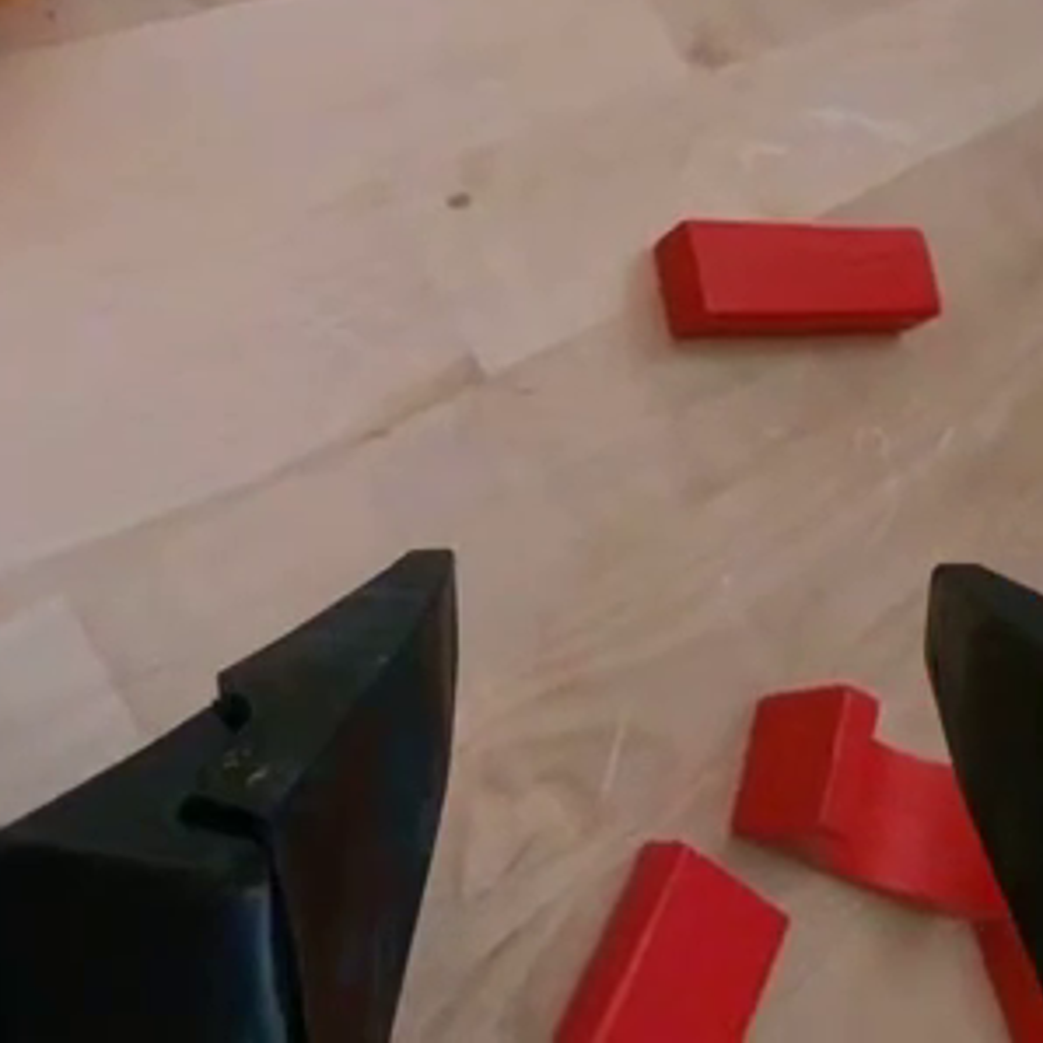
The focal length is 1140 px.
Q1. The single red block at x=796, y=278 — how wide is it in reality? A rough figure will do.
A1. About 3 centimeters.

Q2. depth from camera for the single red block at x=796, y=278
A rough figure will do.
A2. About 27 centimeters.

